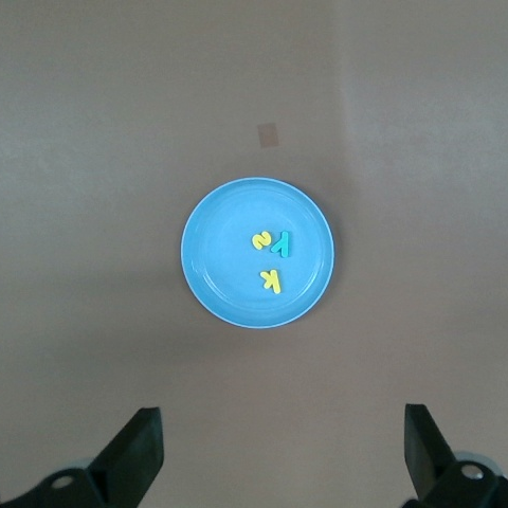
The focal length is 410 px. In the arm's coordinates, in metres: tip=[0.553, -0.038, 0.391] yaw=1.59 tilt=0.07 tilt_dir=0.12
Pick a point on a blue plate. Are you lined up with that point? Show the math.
Blue plate: pixel (221, 261)
Spot straight below the gripper: (301, 259)
Error right in the image ≈ -0.107 m
Error up in the image ≈ -0.001 m
Image right, in the arm's axes = (cos(yaw), sin(yaw)) = (cos(1.59), sin(1.59)) = (-0.019, 1.000)
Image up, in the arm's axes = (-sin(yaw), cos(yaw)) = (-1.000, -0.019)
Move = error right × image right + error up × image up = -0.107 × (-0.019, 1.000) + (-0.001) × (-1.000, -0.019) = (0.003, -0.107) m
New position = tip + move = (0.553, -0.038) + (0.003, -0.107) = (0.556, -0.145) m
Distance to move = √(0.003² + (-0.107)²) = 0.107 m
Lined up (within 0.02 m)? 0.107 ≥ 0.02, so no
